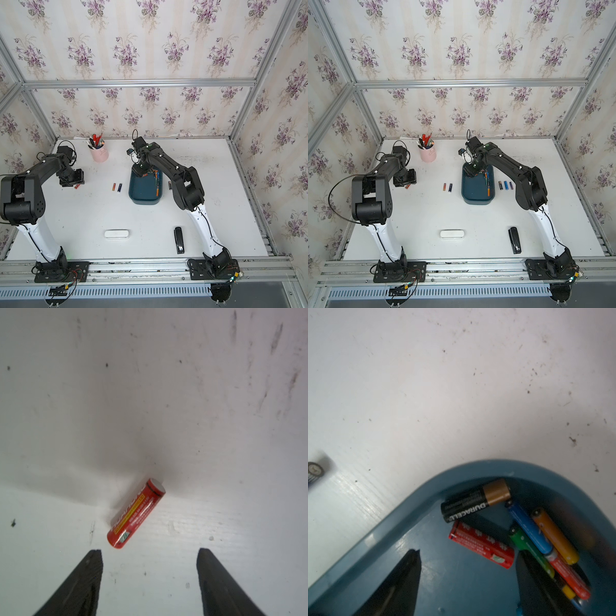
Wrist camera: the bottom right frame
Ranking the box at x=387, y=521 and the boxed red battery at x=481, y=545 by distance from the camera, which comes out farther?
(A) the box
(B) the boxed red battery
B
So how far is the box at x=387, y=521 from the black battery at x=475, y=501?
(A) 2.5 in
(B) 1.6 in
A
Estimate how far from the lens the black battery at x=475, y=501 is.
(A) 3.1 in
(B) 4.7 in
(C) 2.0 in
B
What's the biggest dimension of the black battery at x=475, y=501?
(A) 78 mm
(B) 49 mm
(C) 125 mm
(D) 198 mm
B
